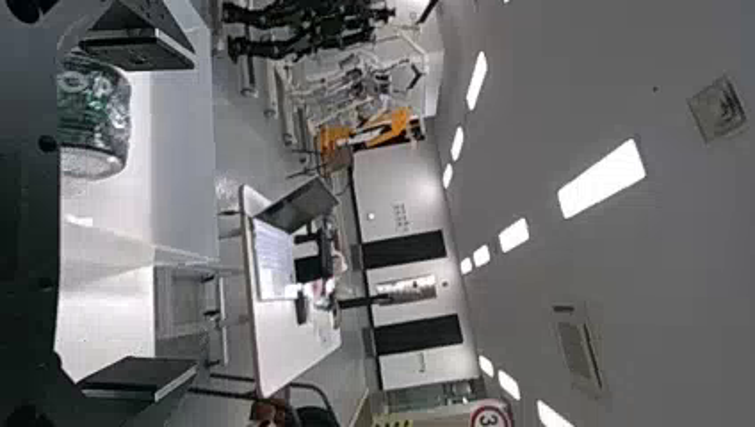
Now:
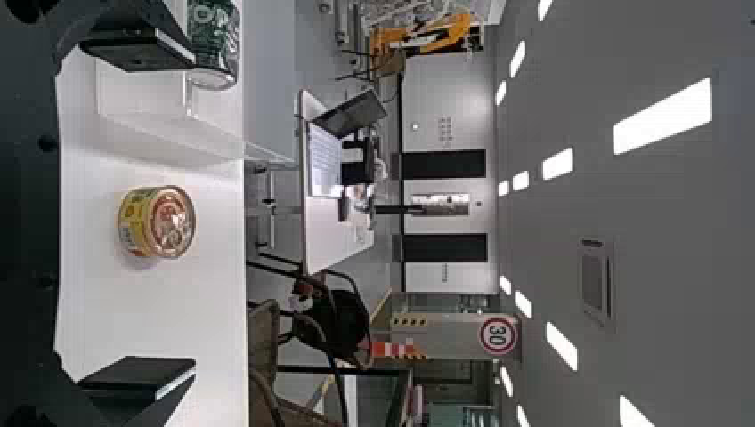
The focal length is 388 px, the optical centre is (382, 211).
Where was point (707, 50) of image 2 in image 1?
[623, 117]
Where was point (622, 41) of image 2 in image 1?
[548, 117]
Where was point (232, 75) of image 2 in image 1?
[117, 157]
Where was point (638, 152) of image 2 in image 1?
[587, 213]
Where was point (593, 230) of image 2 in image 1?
[564, 296]
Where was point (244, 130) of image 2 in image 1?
[154, 232]
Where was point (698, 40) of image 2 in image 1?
[613, 109]
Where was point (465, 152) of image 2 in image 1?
[423, 234]
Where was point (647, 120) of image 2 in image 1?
[587, 182]
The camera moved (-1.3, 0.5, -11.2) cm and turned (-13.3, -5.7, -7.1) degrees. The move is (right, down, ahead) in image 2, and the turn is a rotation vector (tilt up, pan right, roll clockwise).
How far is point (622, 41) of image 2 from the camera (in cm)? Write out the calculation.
In image 1: (548, 117)
Lens distortion: small
Corrected for the turn = (548, 117) rotated by (13.3, 5.7, 7.1) degrees = (631, 34)
Disparity in x = 631 − 622 = 9 px, too small to triangulate
Depth by eye ≈ 321.2 cm
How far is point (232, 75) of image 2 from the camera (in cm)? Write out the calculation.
In image 1: (117, 157)
Lens distortion: small
Corrected for the turn = (117, 157) rotated by (13.3, 5.7, 7.1) degrees = (168, 36)
Disparity in x = 168 − 232 = -64 px
Pixels from centre = 168 − 382 = -214 px
Depth = (focal length × move right − pixels from centre × move ahead) / disparity = (388 × (-1.3) − (-214) × (-11.2)) / (-64) = (-504.4 − 2396.8) / (-64) = -2901.2 / (-64) = 45.3 cm
